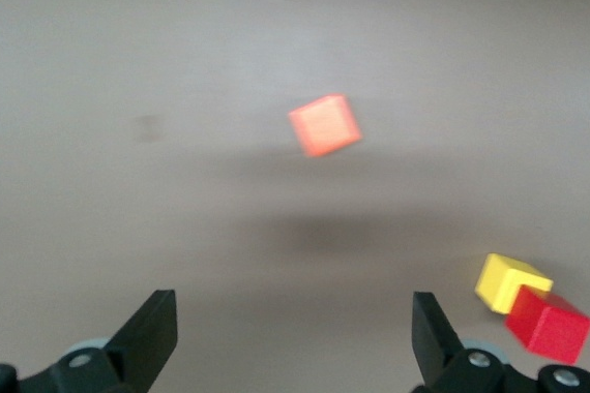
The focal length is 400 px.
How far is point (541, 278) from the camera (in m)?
0.420
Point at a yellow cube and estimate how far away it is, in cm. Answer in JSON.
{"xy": [502, 276], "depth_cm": 42.7}
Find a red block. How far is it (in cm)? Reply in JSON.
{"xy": [551, 328], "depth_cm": 37.3}
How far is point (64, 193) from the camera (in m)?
0.441
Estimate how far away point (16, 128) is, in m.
0.433
